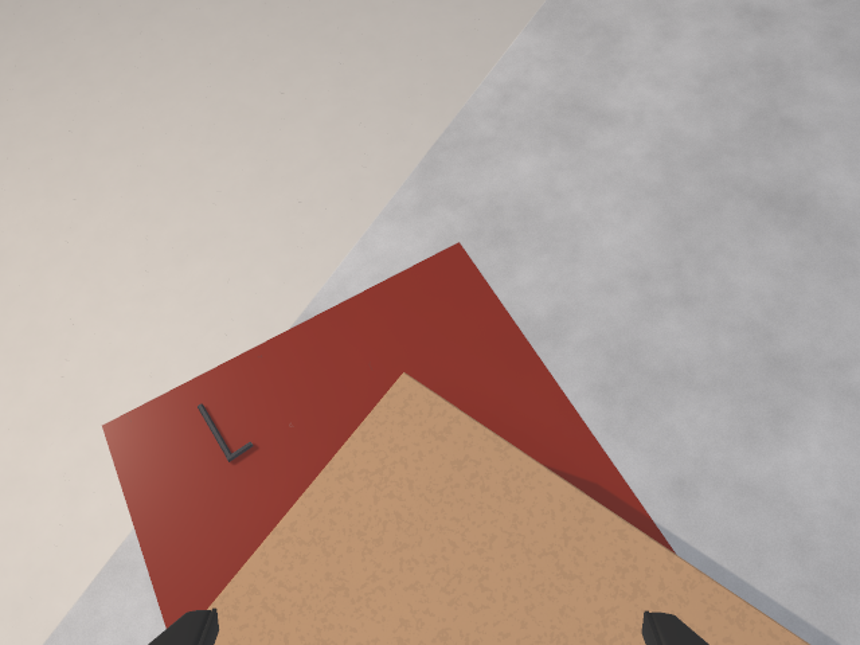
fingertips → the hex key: 35 centimetres.
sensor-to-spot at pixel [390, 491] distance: 34 centimetres.
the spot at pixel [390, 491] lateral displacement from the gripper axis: 2 centimetres left.
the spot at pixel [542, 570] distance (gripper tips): 22 centimetres.
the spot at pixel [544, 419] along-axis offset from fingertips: 29 centimetres.
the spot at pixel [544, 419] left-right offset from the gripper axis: 6 centimetres right.
